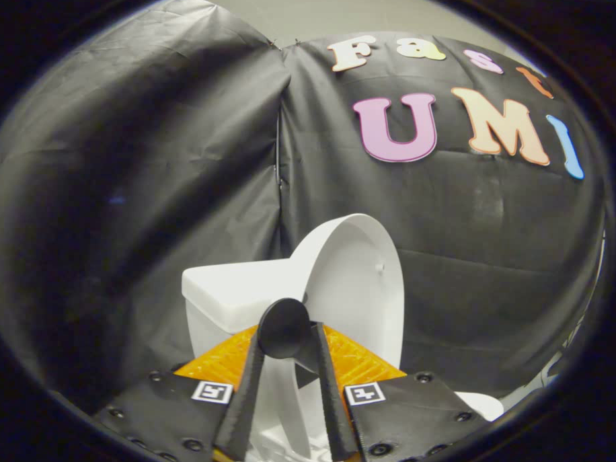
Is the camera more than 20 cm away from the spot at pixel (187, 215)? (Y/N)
Y
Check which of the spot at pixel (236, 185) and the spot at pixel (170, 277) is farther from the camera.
spot at pixel (236, 185)
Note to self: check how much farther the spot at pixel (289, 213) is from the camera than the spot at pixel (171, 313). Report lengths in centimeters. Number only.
29.7
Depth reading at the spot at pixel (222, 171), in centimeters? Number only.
60.7
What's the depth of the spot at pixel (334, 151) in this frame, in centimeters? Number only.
80.4
